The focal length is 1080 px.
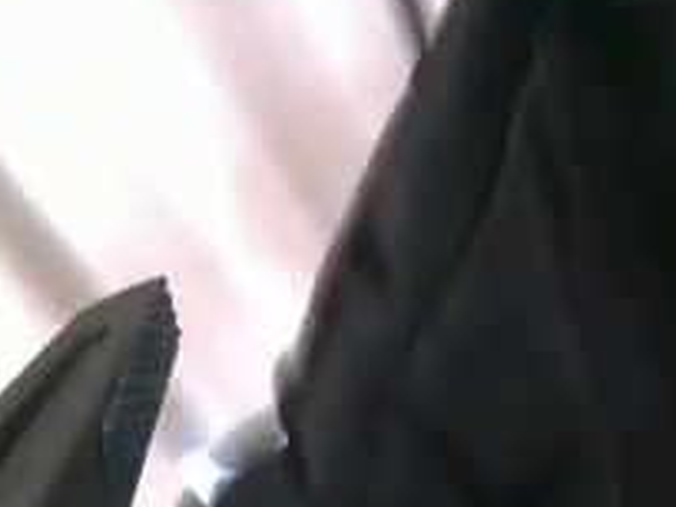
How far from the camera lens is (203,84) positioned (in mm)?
1224

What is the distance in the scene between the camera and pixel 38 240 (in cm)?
115.9

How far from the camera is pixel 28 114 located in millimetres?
1103

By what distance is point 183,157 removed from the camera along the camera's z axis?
1242 mm

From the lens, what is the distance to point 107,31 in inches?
44.55

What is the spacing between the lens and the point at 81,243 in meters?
1.19

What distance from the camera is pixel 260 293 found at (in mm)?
1383

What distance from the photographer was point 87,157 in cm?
116.2

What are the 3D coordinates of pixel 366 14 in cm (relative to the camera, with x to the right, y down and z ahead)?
(4.0, -28.7, 134.6)

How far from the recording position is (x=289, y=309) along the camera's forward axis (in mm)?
1411
